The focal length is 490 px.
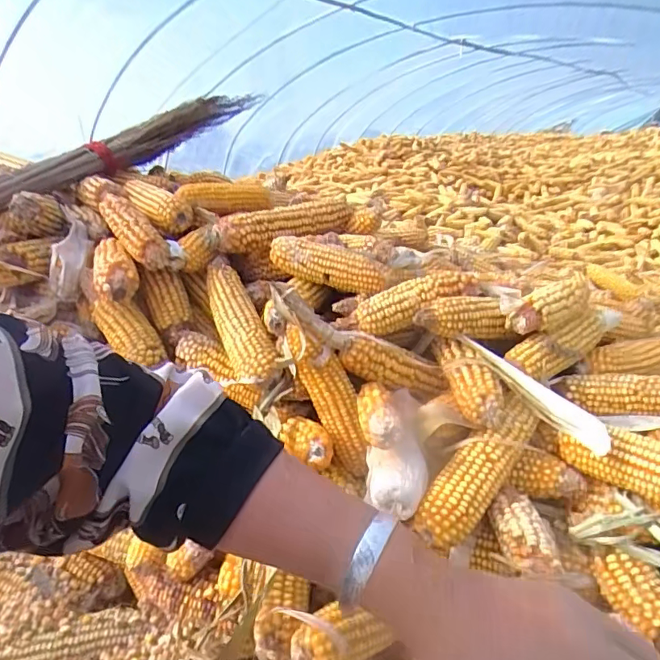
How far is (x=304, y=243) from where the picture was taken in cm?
57.3

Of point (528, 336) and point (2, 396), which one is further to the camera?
point (528, 336)

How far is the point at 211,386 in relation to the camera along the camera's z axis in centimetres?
30.2

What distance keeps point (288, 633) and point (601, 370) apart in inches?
16.37

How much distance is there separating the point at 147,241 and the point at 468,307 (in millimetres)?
366

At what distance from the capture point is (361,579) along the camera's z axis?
0.256 m

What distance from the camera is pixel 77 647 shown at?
1.658ft

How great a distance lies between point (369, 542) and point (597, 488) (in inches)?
11.45

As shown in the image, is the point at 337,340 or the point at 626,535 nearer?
the point at 626,535

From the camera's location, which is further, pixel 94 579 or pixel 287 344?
pixel 94 579

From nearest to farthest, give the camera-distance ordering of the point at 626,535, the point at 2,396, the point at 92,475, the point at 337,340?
the point at 2,396
the point at 92,475
the point at 626,535
the point at 337,340

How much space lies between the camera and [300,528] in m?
0.273

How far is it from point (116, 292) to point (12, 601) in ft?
1.166

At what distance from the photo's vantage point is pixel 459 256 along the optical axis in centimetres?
82.5

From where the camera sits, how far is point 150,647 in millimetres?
503

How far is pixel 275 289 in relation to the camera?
45.8 centimetres

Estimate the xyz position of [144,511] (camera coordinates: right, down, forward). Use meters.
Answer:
(-0.104, 0.102, 0.276)

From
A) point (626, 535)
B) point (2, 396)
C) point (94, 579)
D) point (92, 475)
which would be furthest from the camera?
point (94, 579)

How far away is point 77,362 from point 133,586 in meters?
0.415

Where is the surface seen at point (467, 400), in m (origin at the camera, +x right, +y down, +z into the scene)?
(0.127, 0.065, 0.453)

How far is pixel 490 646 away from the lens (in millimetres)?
225

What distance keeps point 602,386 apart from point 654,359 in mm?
114

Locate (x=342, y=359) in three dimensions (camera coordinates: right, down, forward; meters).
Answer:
(0.013, 0.030, 0.505)
